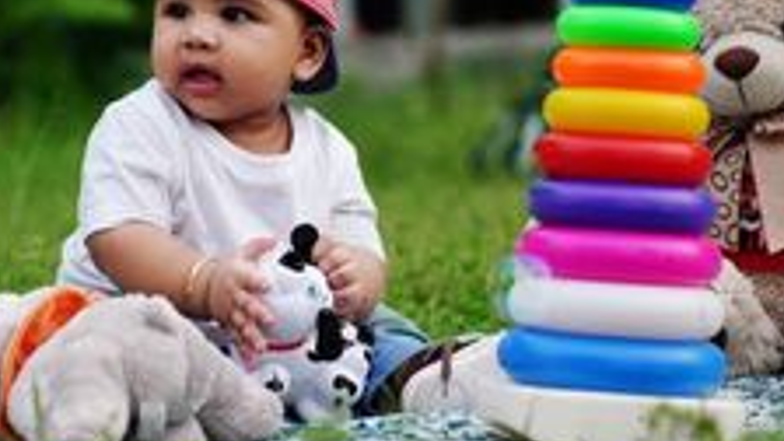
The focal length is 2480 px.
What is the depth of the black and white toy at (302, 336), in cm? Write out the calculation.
Endpoints: (268, 258), (340, 420)
Actual size ≈ 28.7 cm
Size in the image = √((340 - 268)² + (420 - 258)²) = 177 px
Depth = focal length · actual size / size in the image = 2480 · 28.7 / 177 = 402.1 cm
